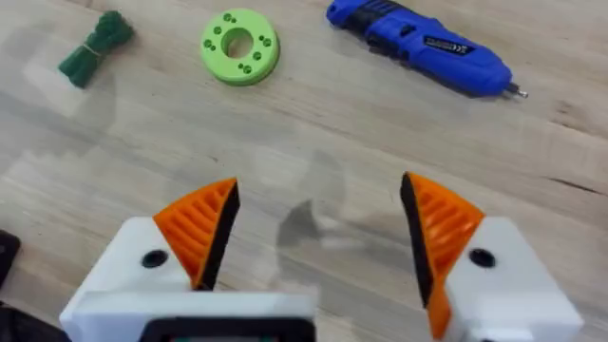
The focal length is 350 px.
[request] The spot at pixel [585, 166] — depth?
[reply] ~369 mm
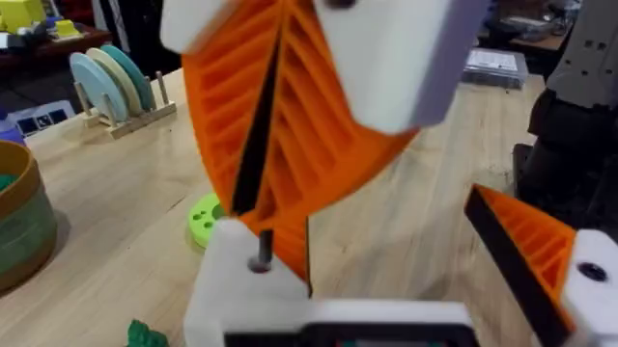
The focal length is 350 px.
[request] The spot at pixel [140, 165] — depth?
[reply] ~499 mm
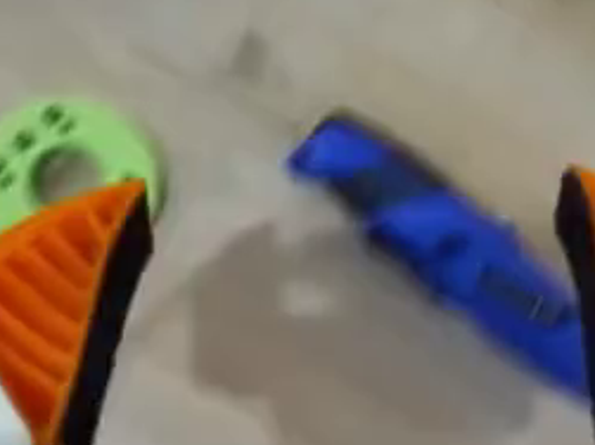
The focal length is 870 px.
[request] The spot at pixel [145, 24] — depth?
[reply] ~460 mm
